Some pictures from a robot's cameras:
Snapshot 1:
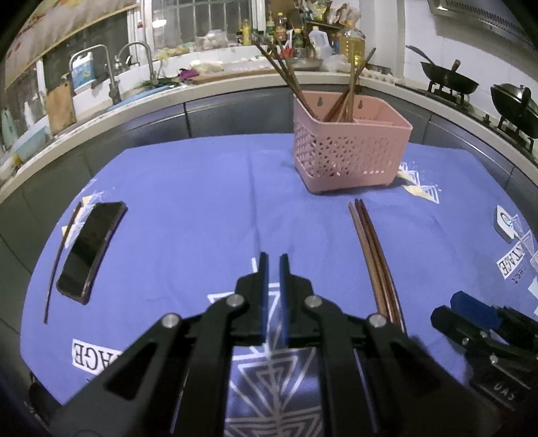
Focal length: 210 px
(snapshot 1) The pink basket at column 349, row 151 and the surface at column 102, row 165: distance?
70.9 centimetres
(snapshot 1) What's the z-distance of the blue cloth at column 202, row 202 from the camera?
27.1 centimetres
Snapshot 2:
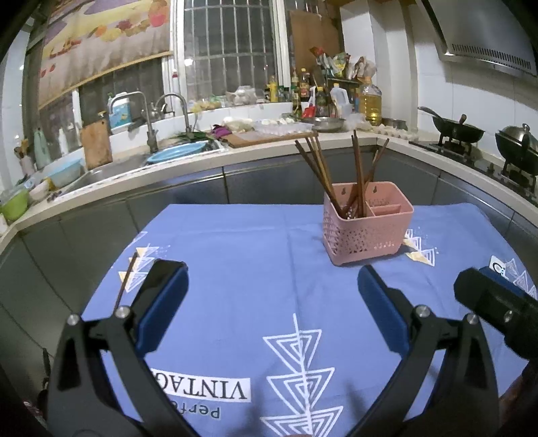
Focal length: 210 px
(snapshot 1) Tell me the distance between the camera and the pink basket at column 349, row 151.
24.1 centimetres
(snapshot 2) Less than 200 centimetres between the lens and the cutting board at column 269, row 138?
Yes
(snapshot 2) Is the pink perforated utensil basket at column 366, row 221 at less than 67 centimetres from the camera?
Yes
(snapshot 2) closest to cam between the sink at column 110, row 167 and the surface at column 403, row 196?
The surface at column 403, row 196
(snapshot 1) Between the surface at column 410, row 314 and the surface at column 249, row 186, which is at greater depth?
The surface at column 249, row 186
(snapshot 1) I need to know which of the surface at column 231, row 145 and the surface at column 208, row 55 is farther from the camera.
The surface at column 208, row 55
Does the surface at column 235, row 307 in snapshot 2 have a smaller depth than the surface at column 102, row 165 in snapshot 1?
Yes
